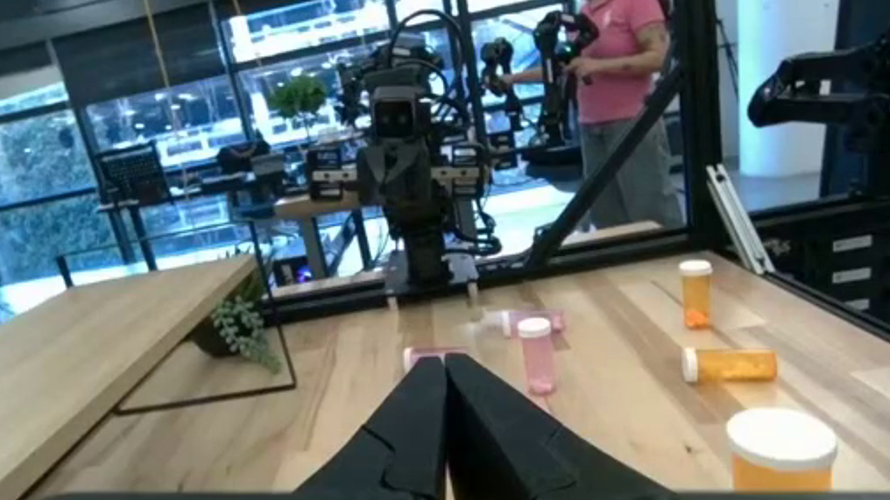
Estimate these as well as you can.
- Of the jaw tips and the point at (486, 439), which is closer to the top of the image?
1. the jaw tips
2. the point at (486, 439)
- 1
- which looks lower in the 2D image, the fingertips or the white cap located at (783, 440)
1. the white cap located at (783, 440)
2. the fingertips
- 1
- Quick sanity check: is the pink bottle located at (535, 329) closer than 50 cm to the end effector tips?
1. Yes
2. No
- 1
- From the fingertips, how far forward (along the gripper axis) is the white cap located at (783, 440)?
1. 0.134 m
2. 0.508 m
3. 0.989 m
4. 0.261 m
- 1
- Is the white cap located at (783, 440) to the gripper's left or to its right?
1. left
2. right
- 2
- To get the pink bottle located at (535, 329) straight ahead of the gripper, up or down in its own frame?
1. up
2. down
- 2
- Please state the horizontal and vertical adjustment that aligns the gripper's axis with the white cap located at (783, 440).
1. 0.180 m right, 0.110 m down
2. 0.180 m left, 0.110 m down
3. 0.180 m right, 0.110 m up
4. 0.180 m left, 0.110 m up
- 1
